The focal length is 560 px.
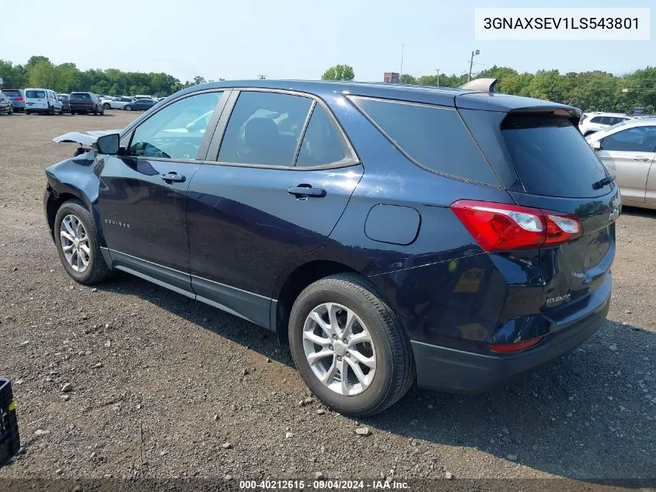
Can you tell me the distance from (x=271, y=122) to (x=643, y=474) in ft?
9.22

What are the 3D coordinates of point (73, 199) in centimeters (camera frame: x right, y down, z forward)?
(-227, -42, 498)

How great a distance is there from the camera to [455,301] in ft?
8.77

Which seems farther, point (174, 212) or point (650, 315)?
point (650, 315)

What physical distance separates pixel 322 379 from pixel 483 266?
3.89 feet

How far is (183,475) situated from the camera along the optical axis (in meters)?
2.67

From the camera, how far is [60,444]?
2.84m

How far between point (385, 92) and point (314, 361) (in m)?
1.60

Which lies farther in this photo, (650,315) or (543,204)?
(650,315)

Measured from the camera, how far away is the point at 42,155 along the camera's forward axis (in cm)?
1521

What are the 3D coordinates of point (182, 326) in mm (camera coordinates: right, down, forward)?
(-1115, 613, 4262)

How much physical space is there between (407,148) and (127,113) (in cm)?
5208

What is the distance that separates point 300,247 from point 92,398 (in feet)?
4.96

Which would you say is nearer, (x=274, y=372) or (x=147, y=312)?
(x=274, y=372)

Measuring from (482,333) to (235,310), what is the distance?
5.52 ft

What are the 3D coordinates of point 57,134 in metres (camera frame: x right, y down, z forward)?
(-11.15, -4.62, 22.99)

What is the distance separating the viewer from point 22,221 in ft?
24.4

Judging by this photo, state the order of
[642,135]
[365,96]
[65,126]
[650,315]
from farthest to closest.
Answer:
[65,126] → [642,135] → [650,315] → [365,96]

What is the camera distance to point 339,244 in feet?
9.73

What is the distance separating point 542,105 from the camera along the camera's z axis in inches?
120

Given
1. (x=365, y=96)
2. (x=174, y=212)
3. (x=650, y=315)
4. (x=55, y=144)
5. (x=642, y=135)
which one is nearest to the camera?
(x=365, y=96)

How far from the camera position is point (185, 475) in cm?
267

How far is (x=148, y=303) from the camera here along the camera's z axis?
15.3 feet
